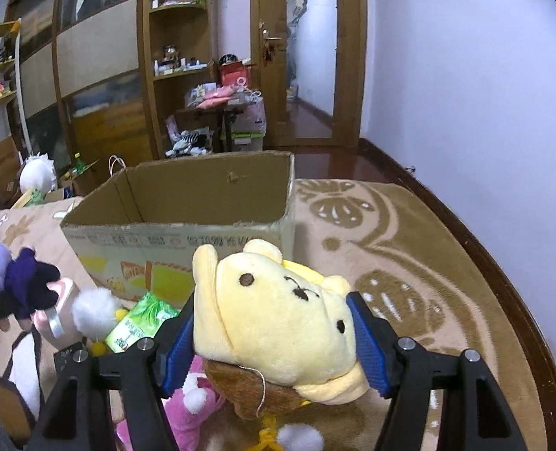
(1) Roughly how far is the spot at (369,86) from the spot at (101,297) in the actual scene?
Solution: 2167 mm
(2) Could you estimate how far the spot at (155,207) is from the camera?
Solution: 325 mm
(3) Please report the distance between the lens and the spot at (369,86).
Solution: 1691 mm
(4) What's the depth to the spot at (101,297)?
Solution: 193 mm
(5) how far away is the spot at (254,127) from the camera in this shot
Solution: 1471 mm
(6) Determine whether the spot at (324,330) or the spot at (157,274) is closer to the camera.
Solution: the spot at (324,330)
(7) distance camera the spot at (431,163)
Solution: 1162 mm
